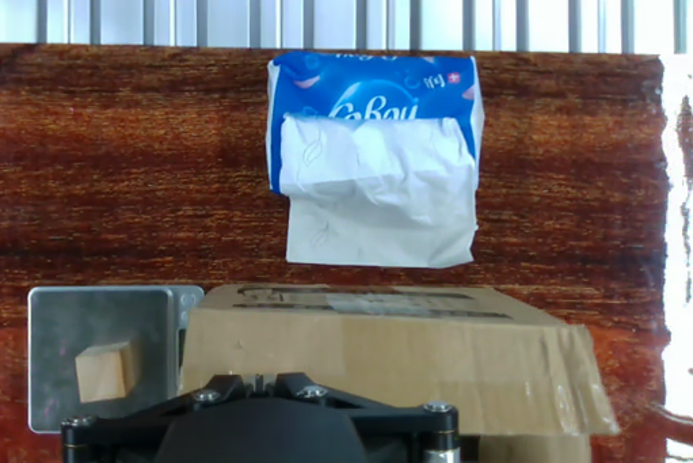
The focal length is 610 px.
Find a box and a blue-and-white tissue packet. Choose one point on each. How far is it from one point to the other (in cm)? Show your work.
Box: pixel (408, 346), depth ≈ 31.6 cm
Blue-and-white tissue packet: pixel (377, 116), depth ≈ 41.3 cm
Difference in the image plane ≈ 13.6 cm
Depth difference = 41.3 − 31.6 = 9.7 cm
Distance = √(difference in the image plane² + depth difference²) = √(13.6² + 9.7²) = 16.7 cm
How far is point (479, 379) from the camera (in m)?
0.307
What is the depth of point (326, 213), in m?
0.460
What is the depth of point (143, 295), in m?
0.450
